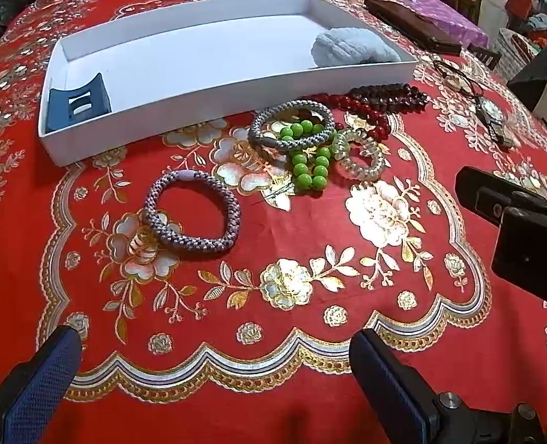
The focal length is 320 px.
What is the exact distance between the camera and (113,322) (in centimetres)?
14.6

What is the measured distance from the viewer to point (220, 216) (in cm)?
18.8

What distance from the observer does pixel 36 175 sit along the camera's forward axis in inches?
7.74

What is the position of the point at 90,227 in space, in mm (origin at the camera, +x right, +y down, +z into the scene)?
(-112, 2, 176)

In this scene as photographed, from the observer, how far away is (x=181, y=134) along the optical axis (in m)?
0.226

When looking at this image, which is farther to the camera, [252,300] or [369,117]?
[369,117]

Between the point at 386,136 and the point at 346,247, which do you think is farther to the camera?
the point at 386,136

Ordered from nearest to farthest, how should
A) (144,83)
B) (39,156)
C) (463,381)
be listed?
(463,381) → (39,156) → (144,83)

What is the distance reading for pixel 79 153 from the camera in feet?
0.654

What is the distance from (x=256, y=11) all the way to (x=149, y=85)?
21.0 centimetres

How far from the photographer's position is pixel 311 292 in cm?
16.7

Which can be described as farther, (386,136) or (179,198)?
(386,136)

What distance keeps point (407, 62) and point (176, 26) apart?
0.270 meters

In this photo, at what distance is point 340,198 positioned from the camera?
20.5 cm

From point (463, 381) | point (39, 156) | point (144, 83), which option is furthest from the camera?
point (144, 83)

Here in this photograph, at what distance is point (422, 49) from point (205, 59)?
0.303 m

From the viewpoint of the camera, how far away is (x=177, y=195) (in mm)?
194

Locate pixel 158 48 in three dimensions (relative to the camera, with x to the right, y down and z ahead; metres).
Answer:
(-0.118, -0.196, 0.305)

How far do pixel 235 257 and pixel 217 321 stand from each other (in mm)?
37

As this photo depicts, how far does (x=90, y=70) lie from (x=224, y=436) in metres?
0.357

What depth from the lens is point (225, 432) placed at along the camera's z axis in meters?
0.124

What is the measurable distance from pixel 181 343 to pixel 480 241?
0.210 meters

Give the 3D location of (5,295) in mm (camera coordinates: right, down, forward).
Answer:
(-163, 43, 143)
